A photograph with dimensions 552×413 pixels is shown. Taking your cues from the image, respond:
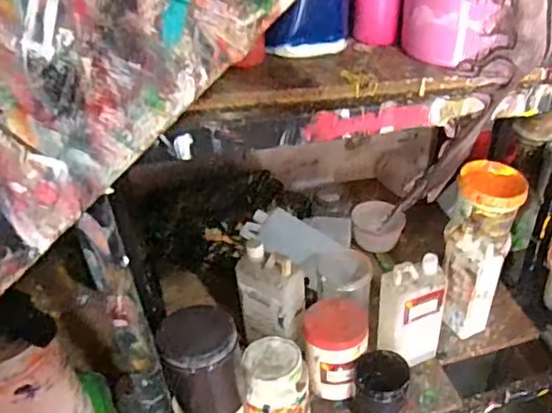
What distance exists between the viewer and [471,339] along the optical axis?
995 millimetres

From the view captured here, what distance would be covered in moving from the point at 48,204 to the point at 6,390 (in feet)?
1.320

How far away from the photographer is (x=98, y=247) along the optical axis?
0.530 m

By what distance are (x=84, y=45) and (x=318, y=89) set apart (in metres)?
0.282

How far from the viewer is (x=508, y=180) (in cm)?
101.8

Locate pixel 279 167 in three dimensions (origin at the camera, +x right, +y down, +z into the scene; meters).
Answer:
(0.020, -0.080, 1.383)

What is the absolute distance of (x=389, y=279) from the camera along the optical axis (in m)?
0.874

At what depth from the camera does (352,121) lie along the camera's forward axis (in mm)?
522

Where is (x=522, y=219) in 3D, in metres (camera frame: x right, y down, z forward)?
(0.584, 0.026, 1.284)

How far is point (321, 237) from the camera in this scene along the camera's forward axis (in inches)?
43.98

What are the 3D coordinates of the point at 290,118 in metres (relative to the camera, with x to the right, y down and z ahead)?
(0.018, -0.070, 0.509)

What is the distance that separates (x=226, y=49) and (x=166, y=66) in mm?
26

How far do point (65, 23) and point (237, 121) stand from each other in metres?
0.253

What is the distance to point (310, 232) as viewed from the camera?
44.13 inches

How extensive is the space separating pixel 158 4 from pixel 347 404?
30.56 inches

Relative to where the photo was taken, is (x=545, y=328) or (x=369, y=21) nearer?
(x=369, y=21)

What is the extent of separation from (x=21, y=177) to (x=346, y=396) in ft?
2.387

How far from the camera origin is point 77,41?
0.847 feet

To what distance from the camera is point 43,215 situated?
0.962 ft
